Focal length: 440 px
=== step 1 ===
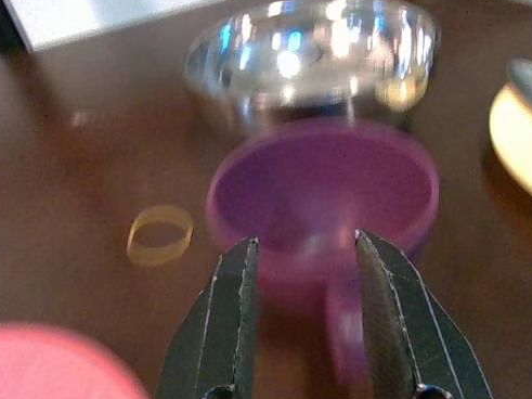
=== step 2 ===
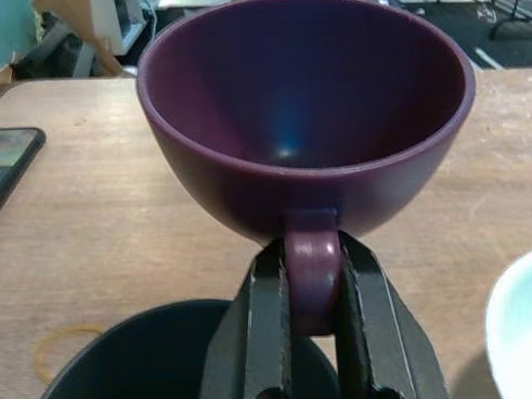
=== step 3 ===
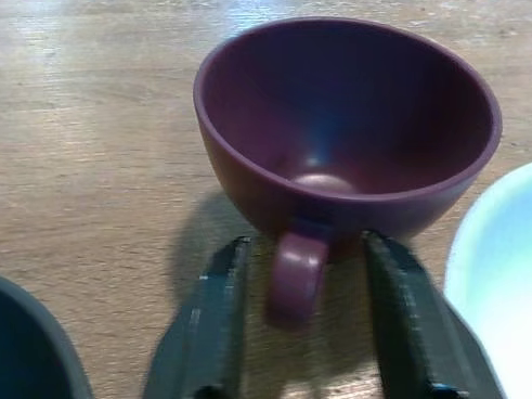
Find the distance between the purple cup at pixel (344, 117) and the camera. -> About 7.1 inches.
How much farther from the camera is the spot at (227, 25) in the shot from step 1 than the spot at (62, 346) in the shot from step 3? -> 10.4 inches.
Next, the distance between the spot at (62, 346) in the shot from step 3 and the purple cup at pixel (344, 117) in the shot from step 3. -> About 5.2 inches.
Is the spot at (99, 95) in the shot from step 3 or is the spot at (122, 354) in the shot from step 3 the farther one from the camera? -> The spot at (99, 95) in the shot from step 3.
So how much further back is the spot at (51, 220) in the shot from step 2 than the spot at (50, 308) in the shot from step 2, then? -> About 2.3 inches.
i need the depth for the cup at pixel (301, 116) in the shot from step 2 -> About 6.7 inches.
